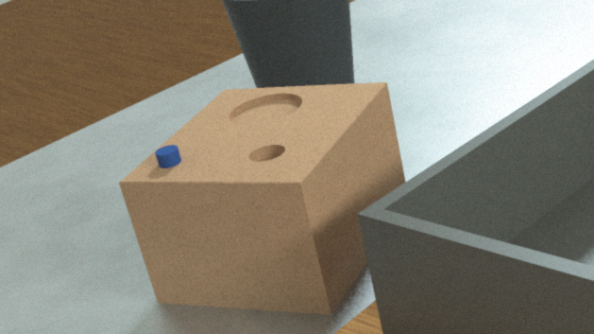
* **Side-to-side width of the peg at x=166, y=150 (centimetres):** 1.1
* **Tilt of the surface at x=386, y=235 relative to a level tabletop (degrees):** 90
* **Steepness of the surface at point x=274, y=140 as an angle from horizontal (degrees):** 1
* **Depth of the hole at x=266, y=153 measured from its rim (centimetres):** 0.6
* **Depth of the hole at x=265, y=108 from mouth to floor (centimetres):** 0.4
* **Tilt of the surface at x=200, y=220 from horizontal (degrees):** 90
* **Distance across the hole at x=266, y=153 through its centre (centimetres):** 1.7
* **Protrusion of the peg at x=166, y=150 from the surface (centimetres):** 0.7
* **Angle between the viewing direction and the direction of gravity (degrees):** 66
